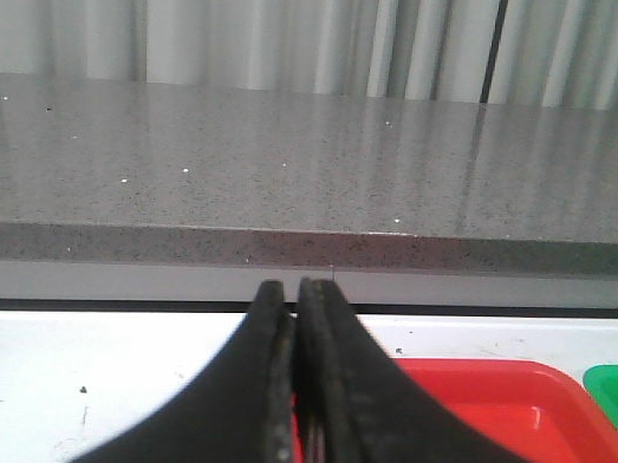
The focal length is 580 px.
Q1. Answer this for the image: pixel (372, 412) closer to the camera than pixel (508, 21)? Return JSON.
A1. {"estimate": true}

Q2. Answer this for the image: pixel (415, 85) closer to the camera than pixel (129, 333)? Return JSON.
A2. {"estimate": false}

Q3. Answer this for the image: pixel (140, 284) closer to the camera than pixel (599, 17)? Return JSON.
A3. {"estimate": true}

